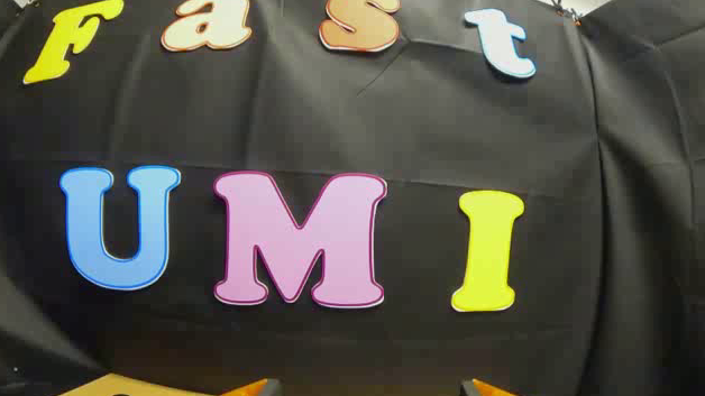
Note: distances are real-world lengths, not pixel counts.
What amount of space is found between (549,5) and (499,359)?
52.66 inches

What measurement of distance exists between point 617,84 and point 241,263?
1.18 meters

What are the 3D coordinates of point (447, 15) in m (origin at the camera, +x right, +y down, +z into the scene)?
(0.271, -0.621, 0.912)

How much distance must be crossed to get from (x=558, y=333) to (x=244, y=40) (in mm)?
1167

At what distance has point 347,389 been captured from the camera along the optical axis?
708 millimetres

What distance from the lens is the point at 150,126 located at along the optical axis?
73.1 centimetres

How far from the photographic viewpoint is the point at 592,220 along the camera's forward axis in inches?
31.45

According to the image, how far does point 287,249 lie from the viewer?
714 millimetres

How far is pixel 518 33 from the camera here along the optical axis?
92.2 cm

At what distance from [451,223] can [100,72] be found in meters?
0.97

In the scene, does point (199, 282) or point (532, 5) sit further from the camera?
point (532, 5)

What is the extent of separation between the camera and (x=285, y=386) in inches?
27.66

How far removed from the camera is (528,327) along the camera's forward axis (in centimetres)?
73.7

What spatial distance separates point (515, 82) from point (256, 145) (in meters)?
0.70

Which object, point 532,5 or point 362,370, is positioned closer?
point 362,370

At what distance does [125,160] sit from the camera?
2.306ft

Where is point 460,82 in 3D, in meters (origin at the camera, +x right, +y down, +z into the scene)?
(0.270, -0.337, 0.841)

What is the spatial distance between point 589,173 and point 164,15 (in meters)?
1.27

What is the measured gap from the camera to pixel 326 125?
77.8 centimetres

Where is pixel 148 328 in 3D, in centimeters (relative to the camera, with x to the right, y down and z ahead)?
(-48.6, 33.6, 69.7)
